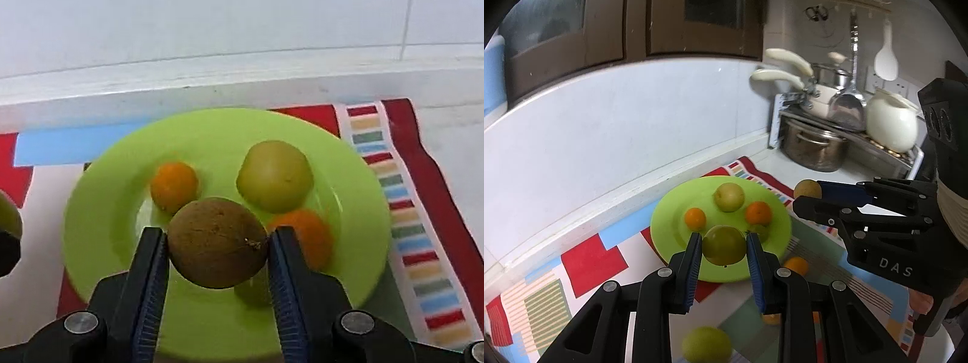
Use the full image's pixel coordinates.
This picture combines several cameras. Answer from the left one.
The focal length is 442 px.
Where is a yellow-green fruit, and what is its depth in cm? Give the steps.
Location: (274, 176)
Edge pixels: (242, 164), (310, 191)
Apparent size = √((310 - 242)² + (191 - 164)²) = 73 px
Actual size ≈ 4.9 cm
Depth = focal length × actual size / apparent size = 442 × 4.9 / 73 = 29.7 cm
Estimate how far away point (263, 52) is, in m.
0.375
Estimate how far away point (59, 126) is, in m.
0.379
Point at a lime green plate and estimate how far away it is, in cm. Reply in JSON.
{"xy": [97, 237], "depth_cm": 28.0}
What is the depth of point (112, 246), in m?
0.278
